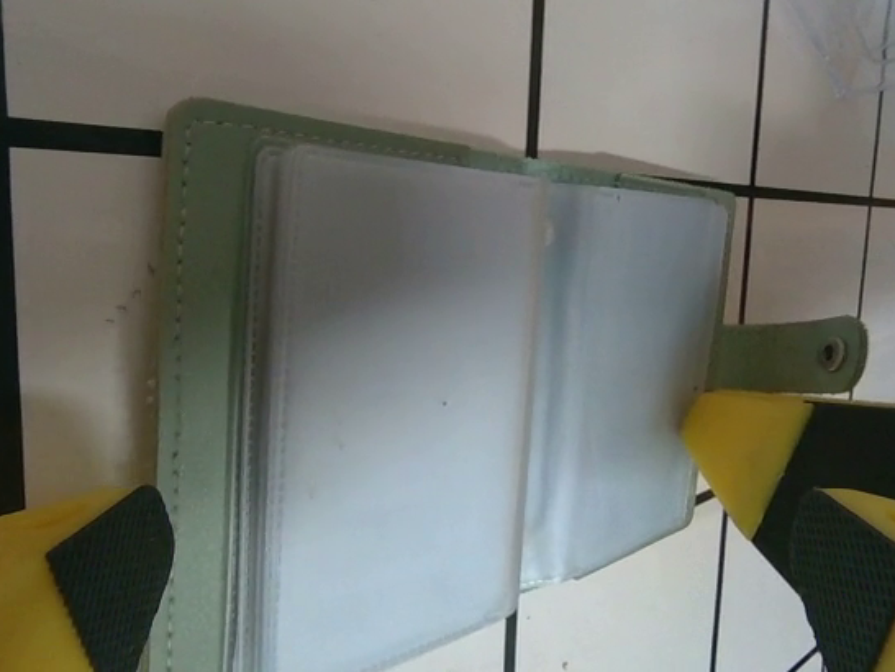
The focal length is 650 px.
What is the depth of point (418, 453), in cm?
12.3
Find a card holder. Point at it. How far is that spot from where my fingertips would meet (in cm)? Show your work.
Where the fingertips would meet: pixel (481, 518), depth ≈ 9.4 cm
Card holder: pixel (361, 277), depth ≈ 11.2 cm
Forward = object depth - fingertip depth = 11.2 - 9.4 = 1.8 cm
Right of the fingertips ≈ -2.1 cm
Down from the fingertips ≈ -3.5 cm
Total distance = sqrt(forward^2 + right^2 + down^2) = sqrt(1.8^2 + (-2.1)^2 + (-3.5)^2) = 4.5 cm
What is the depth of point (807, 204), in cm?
23.5
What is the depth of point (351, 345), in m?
0.112
